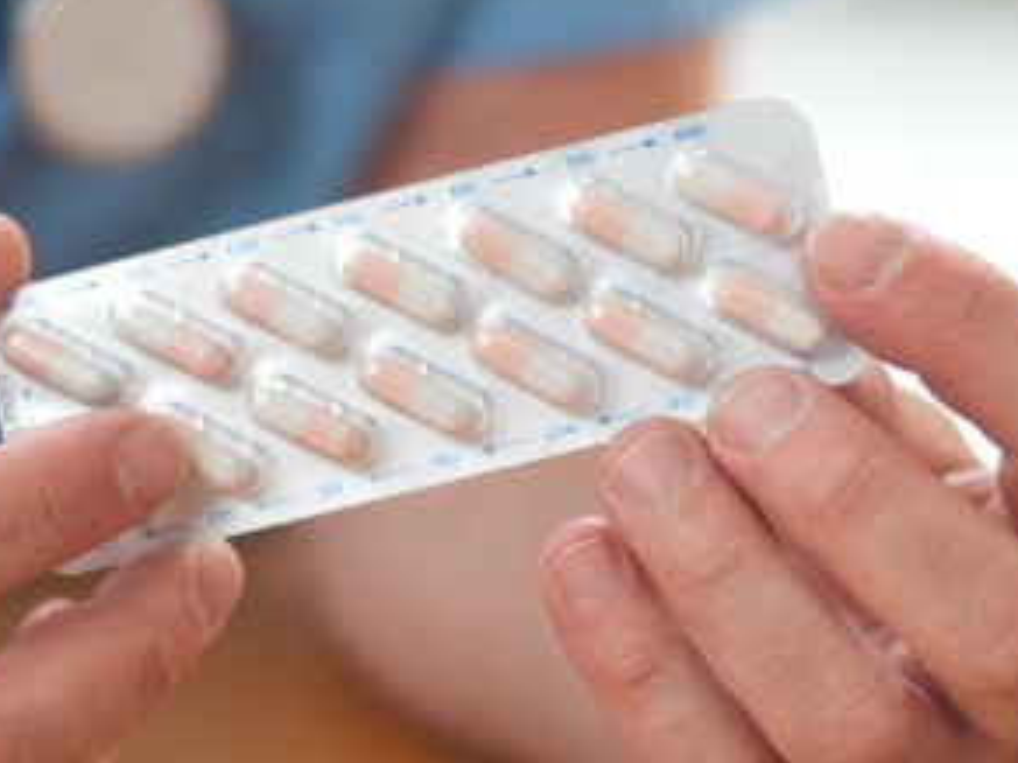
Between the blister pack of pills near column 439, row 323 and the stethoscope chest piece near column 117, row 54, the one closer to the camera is the blister pack of pills.
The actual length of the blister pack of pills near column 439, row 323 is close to 5.0 in.
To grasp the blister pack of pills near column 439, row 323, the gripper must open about 1.7 in.
